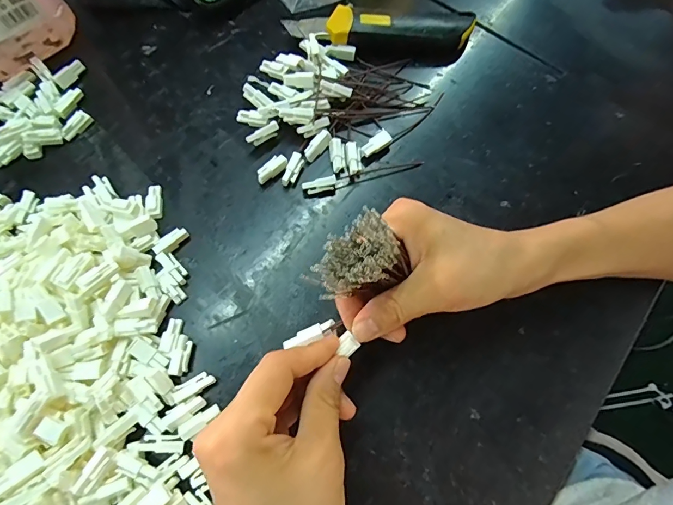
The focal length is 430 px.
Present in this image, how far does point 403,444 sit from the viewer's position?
0.26 meters

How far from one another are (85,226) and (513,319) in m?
0.30

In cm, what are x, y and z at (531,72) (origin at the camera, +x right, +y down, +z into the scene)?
(16.8, -15.6, 36.8)

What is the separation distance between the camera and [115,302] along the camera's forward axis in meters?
0.27

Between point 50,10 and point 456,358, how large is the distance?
41.9 cm

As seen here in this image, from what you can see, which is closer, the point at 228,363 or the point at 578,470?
the point at 228,363

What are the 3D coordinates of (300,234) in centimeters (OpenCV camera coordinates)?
(-2.6, -1.3, 30.8)

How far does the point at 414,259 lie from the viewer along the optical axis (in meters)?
0.23

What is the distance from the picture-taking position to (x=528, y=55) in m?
0.37

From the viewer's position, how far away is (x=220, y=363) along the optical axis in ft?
0.90

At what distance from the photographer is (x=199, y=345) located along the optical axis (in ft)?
0.92

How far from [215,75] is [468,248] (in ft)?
0.86

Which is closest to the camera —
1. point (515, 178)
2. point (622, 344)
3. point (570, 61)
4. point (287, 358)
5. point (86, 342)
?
point (287, 358)

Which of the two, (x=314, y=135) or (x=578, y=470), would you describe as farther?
(x=578, y=470)

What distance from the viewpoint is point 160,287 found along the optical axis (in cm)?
28.2

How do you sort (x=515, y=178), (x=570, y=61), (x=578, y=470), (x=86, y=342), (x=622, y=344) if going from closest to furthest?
1. (x=86, y=342)
2. (x=622, y=344)
3. (x=515, y=178)
4. (x=570, y=61)
5. (x=578, y=470)

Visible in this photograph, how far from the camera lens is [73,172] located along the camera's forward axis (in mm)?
322

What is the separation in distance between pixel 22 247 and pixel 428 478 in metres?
0.29

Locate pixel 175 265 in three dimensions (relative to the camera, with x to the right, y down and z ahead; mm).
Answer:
(-109, 9, 289)

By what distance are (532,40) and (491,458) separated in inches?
13.56

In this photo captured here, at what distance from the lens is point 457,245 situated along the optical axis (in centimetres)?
23.0

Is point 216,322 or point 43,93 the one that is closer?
point 216,322

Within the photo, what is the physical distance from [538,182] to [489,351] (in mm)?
141
